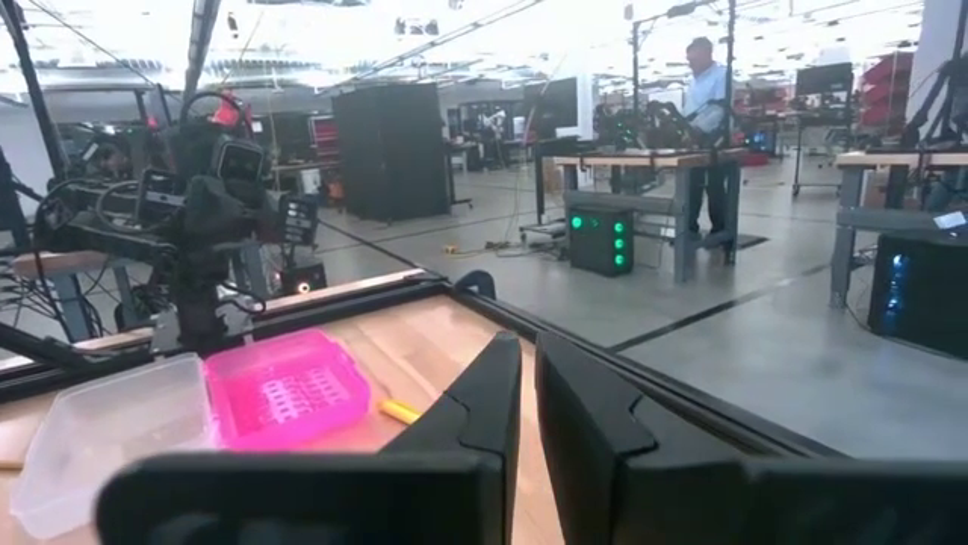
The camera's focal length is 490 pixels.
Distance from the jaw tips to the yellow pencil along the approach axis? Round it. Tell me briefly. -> 12 inches.
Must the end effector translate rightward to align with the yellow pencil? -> No.
